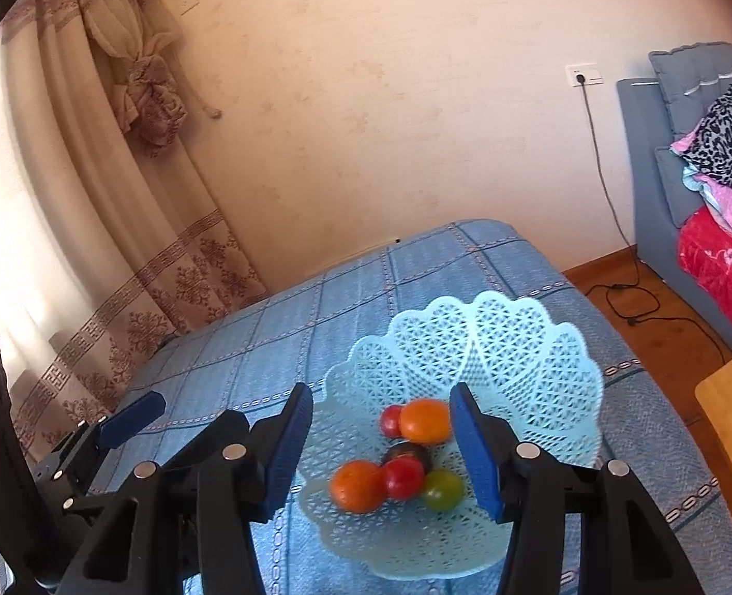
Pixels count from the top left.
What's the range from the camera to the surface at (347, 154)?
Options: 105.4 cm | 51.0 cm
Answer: 105.4 cm
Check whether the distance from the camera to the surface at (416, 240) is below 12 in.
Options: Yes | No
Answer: No
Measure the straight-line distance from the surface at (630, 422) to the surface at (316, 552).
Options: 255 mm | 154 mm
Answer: 255 mm
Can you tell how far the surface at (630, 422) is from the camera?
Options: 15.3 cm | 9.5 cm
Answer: 15.3 cm
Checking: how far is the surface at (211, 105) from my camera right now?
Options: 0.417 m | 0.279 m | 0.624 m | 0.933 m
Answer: 0.933 m
